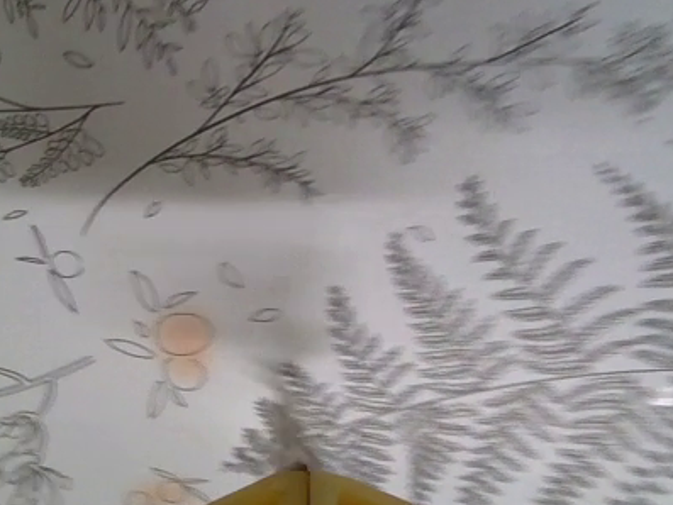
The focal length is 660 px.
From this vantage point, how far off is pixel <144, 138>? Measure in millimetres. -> 136
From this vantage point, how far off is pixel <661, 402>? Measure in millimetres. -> 163
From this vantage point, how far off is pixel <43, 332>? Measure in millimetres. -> 148
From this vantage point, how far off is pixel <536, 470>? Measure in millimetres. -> 167
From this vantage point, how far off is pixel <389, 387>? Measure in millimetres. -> 157
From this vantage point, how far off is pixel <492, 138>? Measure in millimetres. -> 141
